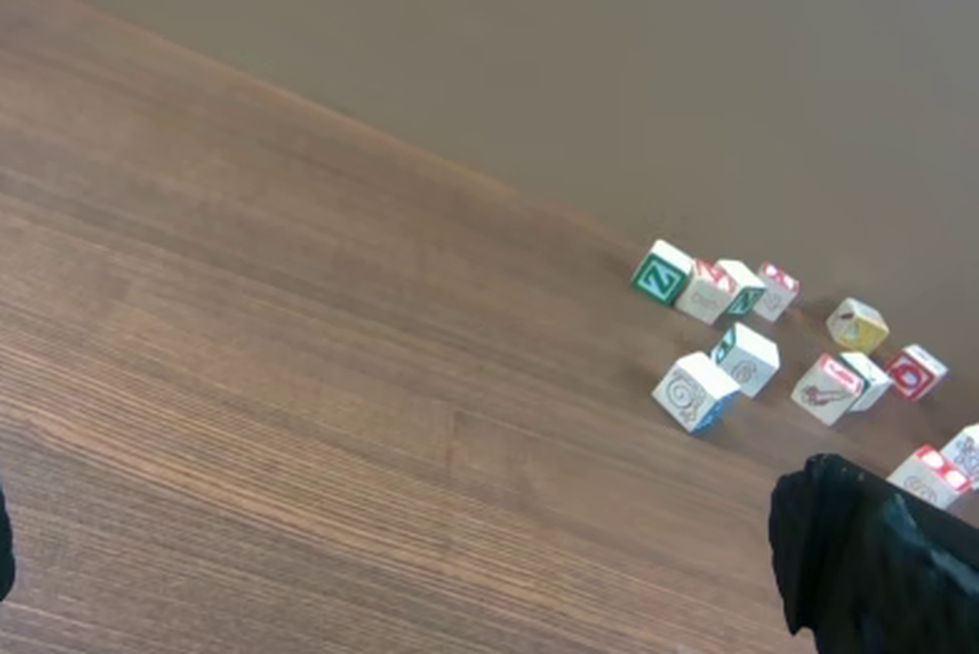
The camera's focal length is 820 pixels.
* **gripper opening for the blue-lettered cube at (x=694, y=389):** 3.5 centimetres
